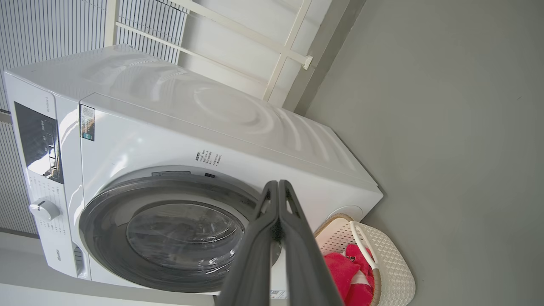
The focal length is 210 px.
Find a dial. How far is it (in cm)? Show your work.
Position in the image: (45, 208)
Opposite edges: (37, 199), (52, 219)
Span in the image = sqrt((52 - 37)^2 + (219 - 199)^2) = 25 px
Actual span ≈ 5.4 cm
Distance from the camera = focal length * actual span / span in the image = 210 * 5.4 / 25 = 45.4 cm
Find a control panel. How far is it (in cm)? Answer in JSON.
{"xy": [38, 144], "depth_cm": 37.9}
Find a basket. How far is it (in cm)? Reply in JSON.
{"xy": [391, 263], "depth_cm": 41.4}
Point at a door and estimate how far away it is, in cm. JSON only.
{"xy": [179, 233], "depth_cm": 59.9}
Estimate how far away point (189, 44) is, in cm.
114.4
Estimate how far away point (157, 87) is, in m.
0.533
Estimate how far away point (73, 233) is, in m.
0.498
